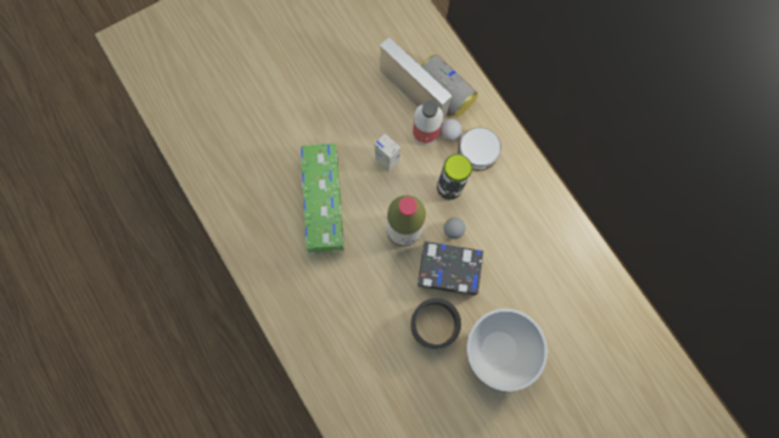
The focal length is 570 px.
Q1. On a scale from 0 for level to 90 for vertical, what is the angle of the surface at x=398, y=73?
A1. 90°

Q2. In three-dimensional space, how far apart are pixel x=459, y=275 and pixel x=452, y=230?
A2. 0.087 m

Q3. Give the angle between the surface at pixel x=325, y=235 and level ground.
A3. 0°

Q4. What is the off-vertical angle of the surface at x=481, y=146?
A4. 90°

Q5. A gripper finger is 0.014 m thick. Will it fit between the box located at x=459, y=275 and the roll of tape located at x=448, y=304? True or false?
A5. true

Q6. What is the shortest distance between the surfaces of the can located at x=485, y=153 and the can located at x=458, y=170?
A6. 0.029 m

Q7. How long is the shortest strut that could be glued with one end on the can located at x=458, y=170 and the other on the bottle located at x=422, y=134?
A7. 0.073 m

